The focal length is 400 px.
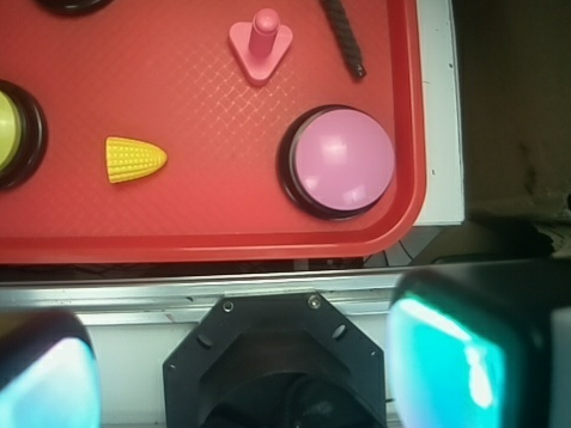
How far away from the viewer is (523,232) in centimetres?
34.0

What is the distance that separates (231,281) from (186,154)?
10.1 cm

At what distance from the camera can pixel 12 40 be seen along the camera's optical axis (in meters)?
0.27

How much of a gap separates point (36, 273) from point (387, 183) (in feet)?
0.87

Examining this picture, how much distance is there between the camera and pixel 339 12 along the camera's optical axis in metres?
0.30

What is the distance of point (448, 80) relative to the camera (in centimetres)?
32.6

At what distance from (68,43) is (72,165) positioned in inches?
3.80

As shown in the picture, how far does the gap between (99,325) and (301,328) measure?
143 millimetres

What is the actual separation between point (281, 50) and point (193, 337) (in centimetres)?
21.7

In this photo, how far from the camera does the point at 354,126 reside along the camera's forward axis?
27.8 cm

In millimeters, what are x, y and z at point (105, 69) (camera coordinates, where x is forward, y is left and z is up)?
(284, 137, 111)

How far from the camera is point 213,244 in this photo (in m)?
0.29

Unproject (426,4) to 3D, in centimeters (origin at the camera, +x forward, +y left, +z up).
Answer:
(32.3, -11.9, 17.4)

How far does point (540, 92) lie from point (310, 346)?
25.7 cm

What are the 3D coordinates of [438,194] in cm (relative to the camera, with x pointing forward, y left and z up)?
(32.5, -12.2, 1.6)

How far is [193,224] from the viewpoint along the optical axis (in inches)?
11.61

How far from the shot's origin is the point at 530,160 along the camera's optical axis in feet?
1.05

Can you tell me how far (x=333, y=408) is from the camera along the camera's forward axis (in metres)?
0.20
